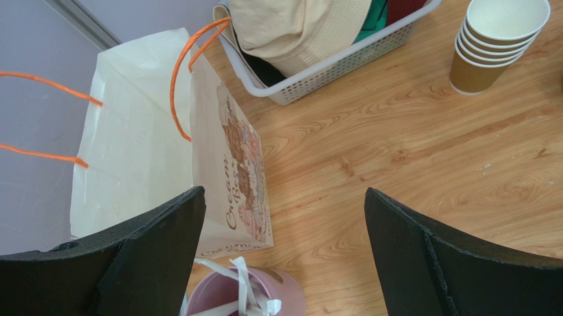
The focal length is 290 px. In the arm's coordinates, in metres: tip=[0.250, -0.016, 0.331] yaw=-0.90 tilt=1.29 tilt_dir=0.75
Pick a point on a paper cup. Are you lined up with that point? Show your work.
Paper cup: at (505, 21)
Going straight down, the gripper lands at: (340, 254)
Gap right in the picture ≈ 0.235 m
Gap up in the picture ≈ 0.264 m
Picture right, in the arm's axes = (cos(yaw), sin(yaw)) = (cos(-0.90), sin(-0.90)) = (0.622, -0.783)
Picture up, in the arm's axes = (-sin(yaw), cos(yaw)) = (0.783, 0.622)
Move = gap right × picture right + gap up × picture up = 0.235 × (0.622, -0.783) + 0.264 × (0.783, 0.622) = (0.353, -0.020) m
Goal = tip + move = (0.250, -0.016) + (0.353, -0.020) = (0.603, -0.036) m
Distance to move = √(0.353² + (-0.020)²) = 0.354 m
Lined up (within 0.02 m)? 0.354 ≥ 0.02, so no
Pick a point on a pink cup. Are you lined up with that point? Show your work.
Pink cup: at (216, 291)
Going straight down, the gripper lands at: (340, 254)
Gap right in the picture ≈ -0.146 m
Gap up in the picture ≈ -0.052 m
Picture right, in the arm's axes = (cos(yaw), sin(yaw)) = (cos(-0.90), sin(-0.90)) = (0.622, -0.783)
Picture up, in the arm's axes = (-sin(yaw), cos(yaw)) = (0.783, 0.622)
Move = gap right × picture right + gap up × picture up = -0.146 × (0.622, -0.783) + (-0.052) × (0.783, 0.622) = (-0.132, 0.082) m
Goal = tip + move = (0.250, -0.016) + (-0.132, 0.082) = (0.118, 0.066) m
Distance to move = √((-0.132)² + 0.082²) = 0.155 m
Lined up (within 0.02 m)? 0.155 ≥ 0.02, so no
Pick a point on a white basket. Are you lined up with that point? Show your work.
White basket: at (382, 42)
Going straight down, the gripper lands at: (340, 254)
Gap right in the picture ≈ 0.098 m
Gap up in the picture ≈ 0.336 m
Picture right, in the arm's axes = (cos(yaw), sin(yaw)) = (cos(-0.90), sin(-0.90)) = (0.622, -0.783)
Picture up, in the arm's axes = (-sin(yaw), cos(yaw)) = (0.783, 0.622)
Move = gap right × picture right + gap up × picture up = 0.098 × (0.622, -0.783) + 0.336 × (0.783, 0.622) = (0.324, 0.132) m
Goal = tip + move = (0.250, -0.016) + (0.324, 0.132) = (0.574, 0.116) m
Distance to move = √(0.324² + 0.132²) = 0.350 m
Lined up (within 0.02 m)? 0.350 ≥ 0.02, so no
